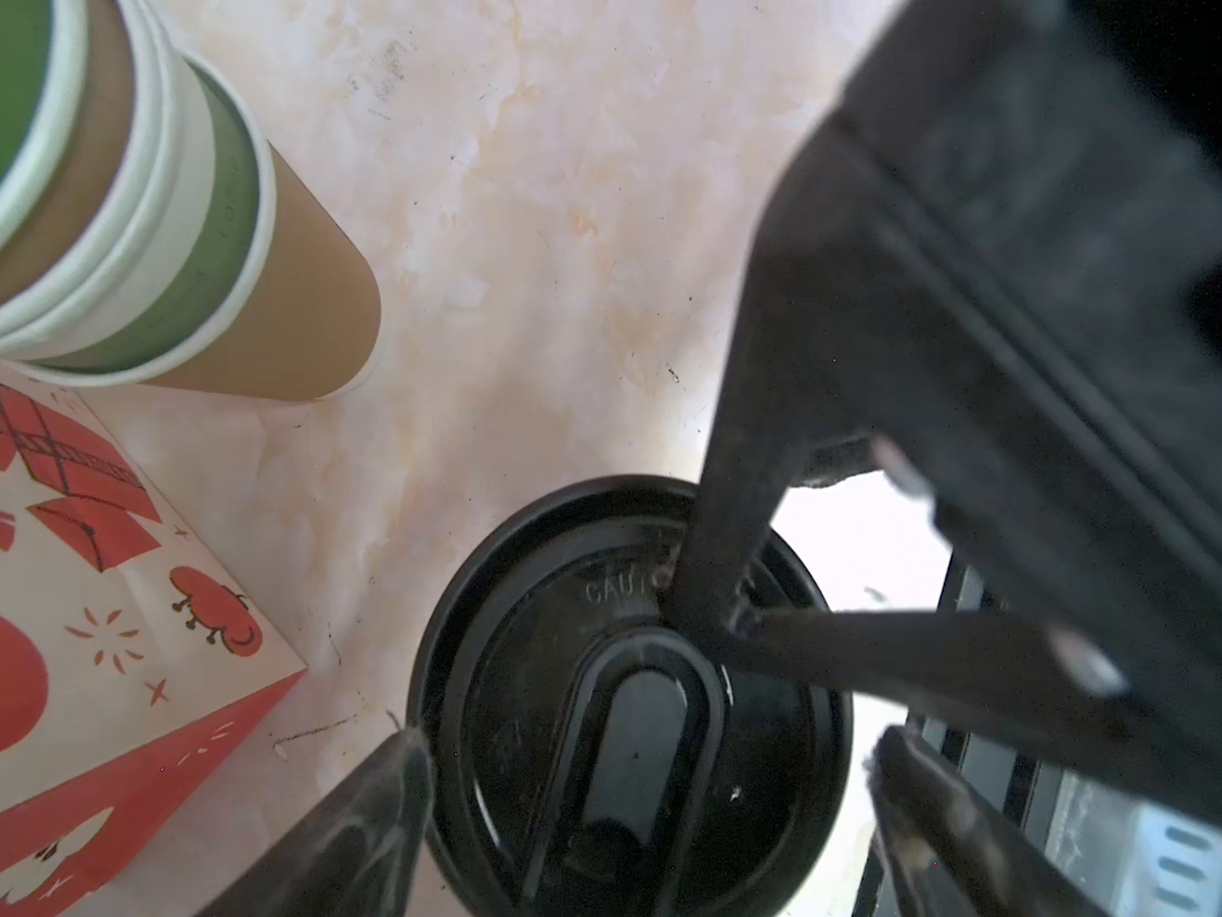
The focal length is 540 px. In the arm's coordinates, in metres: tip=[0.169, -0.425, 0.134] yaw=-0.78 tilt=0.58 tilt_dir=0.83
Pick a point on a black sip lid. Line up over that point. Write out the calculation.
Black sip lid: pixel (534, 665)
Going straight down, the gripper lands at: (641, 759)
Error right in the image ≈ -0.023 m
Error up in the image ≈ 0.013 m
Image right, in the arm's axes = (cos(yaw), sin(yaw)) = (cos(-0.78), sin(-0.78)) = (0.711, -0.703)
Image up, in the arm's axes = (-sin(yaw), cos(yaw)) = (0.703, 0.711)
Move = error right · image right + error up · image up = -0.023 · (0.711, -0.703) + 0.013 · (0.703, 0.711) = (-0.007, 0.025) m
New position = tip + move = (0.169, -0.425) + (-0.007, 0.025) = (0.162, -0.400) m
Length of the move = √((-0.007)² + 0.025²) = 0.026 m
Lined up before moving (within 0.02 m)? 0.026 ≥ 0.02, so no
